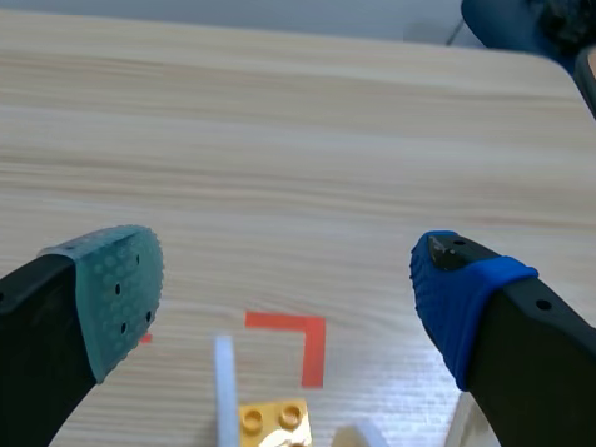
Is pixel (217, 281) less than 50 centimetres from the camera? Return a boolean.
True
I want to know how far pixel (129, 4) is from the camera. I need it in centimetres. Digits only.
111.1
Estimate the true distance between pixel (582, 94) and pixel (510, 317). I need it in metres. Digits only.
0.435
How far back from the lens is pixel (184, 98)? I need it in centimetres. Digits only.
39.4
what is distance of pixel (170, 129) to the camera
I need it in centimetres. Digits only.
36.8
